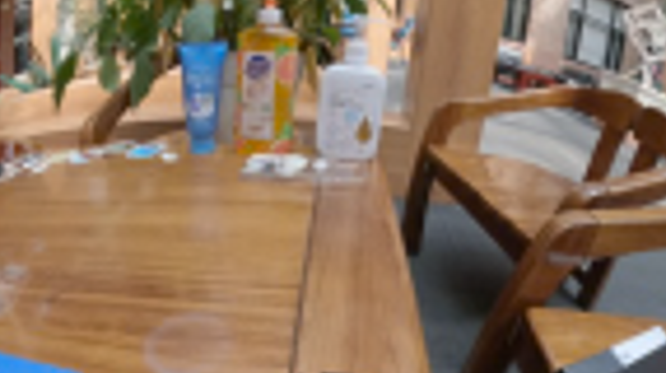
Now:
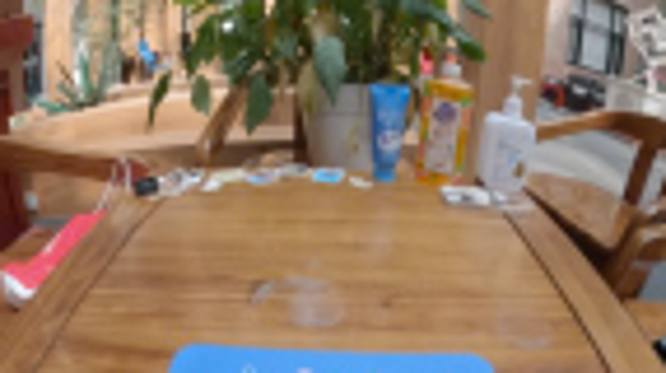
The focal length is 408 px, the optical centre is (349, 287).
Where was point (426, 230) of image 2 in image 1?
[182, 208]
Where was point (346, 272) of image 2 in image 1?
[52, 259]
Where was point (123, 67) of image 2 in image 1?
hidden
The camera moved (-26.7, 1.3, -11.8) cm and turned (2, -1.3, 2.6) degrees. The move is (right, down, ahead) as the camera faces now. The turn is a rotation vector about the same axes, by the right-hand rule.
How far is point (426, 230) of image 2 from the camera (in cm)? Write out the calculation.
Same point in image 1: (182, 208)
Lens distortion: too large to triangulate
Estimated depth ≈ 51.7 cm
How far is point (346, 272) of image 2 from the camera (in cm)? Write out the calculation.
Same point in image 1: (52, 259)
Lens distortion: too large to triangulate
Estimated depth ≈ 42.7 cm
